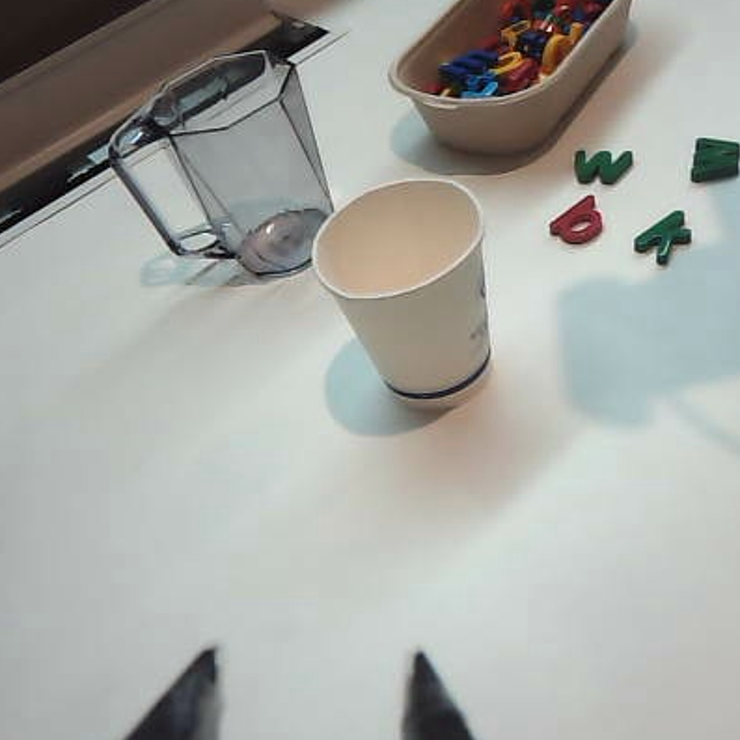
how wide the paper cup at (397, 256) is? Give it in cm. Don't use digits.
six centimetres
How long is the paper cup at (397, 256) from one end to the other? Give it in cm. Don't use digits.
ten centimetres
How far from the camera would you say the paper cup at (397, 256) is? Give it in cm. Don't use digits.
thirty-nine centimetres
